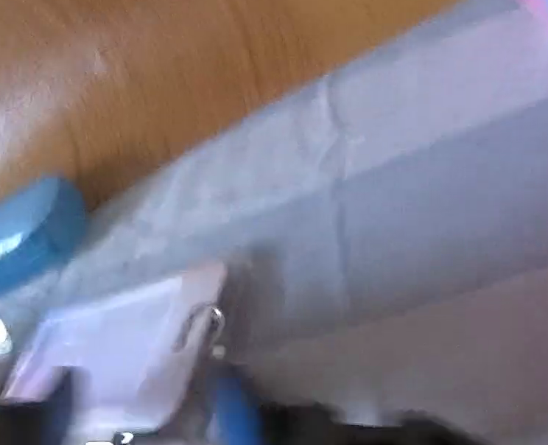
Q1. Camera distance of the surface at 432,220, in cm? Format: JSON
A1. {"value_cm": 15.4}

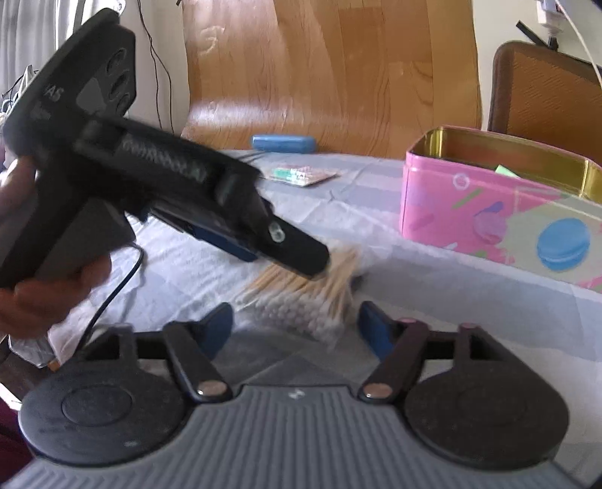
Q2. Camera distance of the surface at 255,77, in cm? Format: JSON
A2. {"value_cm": 57.6}

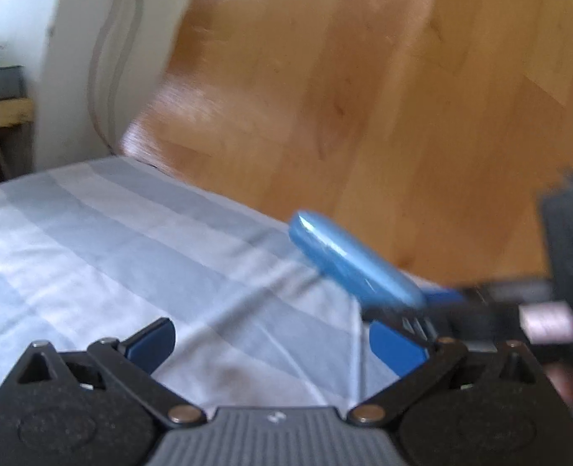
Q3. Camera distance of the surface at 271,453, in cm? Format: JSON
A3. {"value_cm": 4.5}

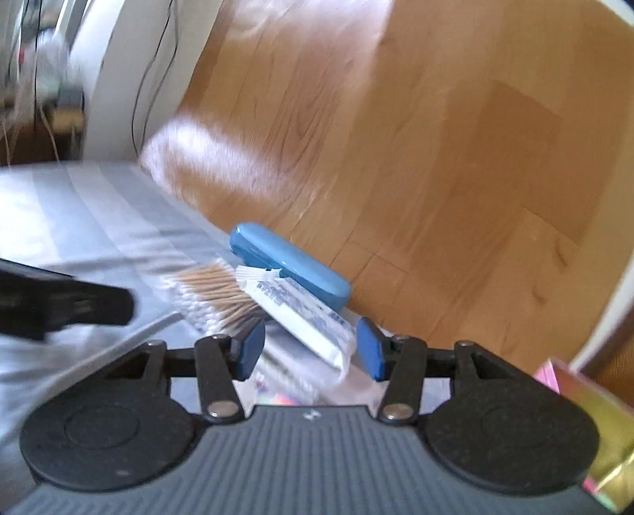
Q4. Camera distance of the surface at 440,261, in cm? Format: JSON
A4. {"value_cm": 31.1}

